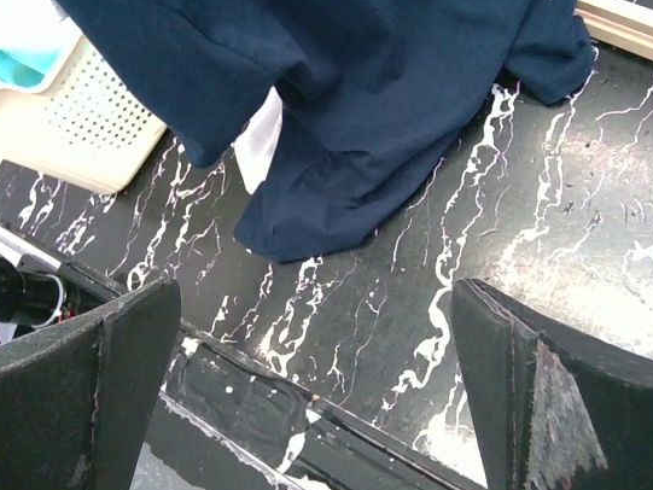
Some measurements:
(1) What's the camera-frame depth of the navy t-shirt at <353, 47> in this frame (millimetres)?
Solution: 382 mm
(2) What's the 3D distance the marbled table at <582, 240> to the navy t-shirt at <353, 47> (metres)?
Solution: 0.242 m
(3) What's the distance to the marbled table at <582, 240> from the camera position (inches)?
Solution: 14.6 in
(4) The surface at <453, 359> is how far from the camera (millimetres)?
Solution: 391 mm
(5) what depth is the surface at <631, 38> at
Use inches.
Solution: 14.7 in
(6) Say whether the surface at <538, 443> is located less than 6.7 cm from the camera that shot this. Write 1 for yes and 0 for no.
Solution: 0
